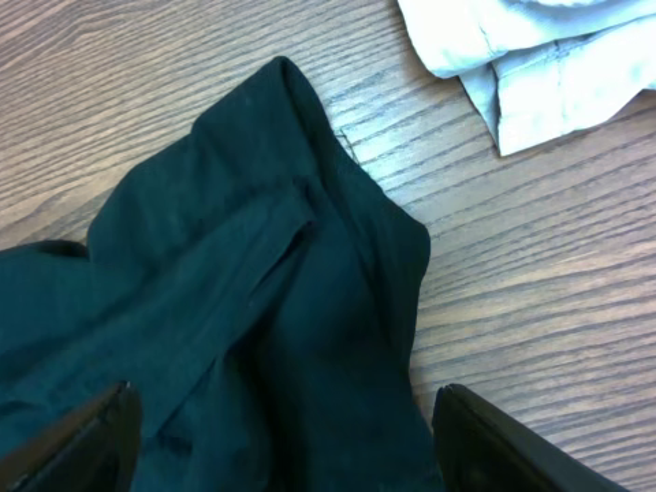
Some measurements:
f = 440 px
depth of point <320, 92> 23.1 cm
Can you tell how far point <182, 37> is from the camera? 23.6 cm
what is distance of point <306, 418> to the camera 21.8 cm
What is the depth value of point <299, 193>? 21.8 cm
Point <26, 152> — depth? 24.4 cm
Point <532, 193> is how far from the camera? 22.4 cm
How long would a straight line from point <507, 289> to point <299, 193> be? 11.2 cm
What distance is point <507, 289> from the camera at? 22.5 cm
